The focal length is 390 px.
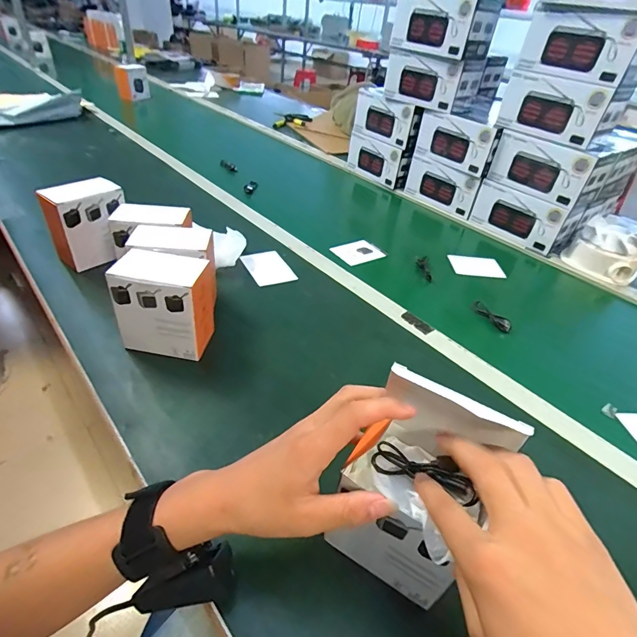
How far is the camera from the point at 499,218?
85.1 cm

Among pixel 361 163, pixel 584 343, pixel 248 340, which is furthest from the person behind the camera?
pixel 361 163

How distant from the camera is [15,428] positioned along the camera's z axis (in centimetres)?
113.2

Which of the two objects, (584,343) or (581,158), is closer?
(581,158)

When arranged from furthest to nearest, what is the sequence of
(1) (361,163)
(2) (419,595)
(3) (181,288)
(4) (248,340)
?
1. (1) (361,163)
2. (4) (248,340)
3. (3) (181,288)
4. (2) (419,595)

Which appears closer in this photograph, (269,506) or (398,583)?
(269,506)

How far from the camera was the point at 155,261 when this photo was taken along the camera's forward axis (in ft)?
1.505

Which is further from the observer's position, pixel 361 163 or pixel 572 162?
pixel 361 163

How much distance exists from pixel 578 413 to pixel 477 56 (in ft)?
2.602

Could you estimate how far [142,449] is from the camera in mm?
390

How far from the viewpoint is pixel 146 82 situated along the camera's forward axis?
1412mm

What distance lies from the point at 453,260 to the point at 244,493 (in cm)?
63.1

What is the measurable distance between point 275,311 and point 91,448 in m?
0.920

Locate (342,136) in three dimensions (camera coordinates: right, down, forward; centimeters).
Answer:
(8.1, -61.0, 131.4)

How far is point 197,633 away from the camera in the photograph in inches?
15.75

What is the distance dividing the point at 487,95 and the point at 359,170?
1.190ft

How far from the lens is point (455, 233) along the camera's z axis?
944 millimetres

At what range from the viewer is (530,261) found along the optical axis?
33.31 inches

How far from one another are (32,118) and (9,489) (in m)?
0.974

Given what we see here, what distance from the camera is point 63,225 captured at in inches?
21.53

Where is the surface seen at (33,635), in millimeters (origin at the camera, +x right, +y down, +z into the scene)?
(-187, 208, 257)

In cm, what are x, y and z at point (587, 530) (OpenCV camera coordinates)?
(14.5, 11.4, 21.2)

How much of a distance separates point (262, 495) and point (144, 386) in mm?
253
